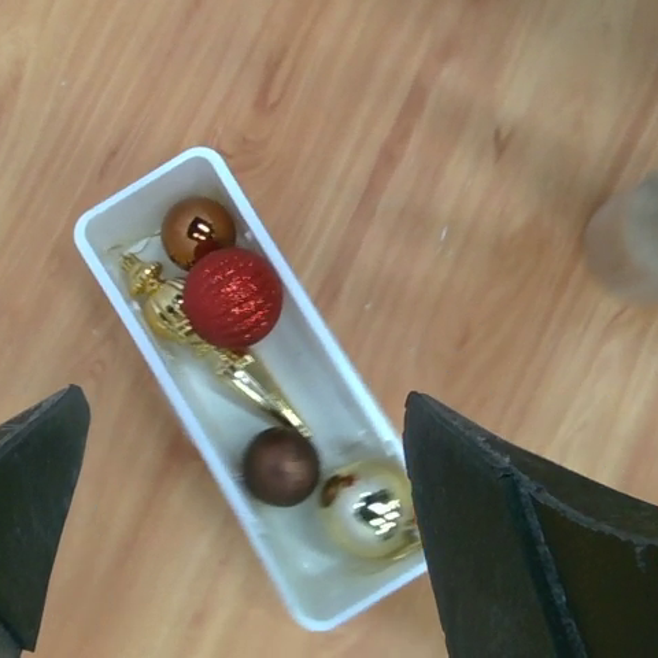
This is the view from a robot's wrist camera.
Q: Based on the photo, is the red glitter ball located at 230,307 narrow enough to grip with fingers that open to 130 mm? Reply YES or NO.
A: YES
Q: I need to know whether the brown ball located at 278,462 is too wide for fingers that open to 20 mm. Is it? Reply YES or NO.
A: YES
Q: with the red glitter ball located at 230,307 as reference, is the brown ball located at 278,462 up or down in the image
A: down
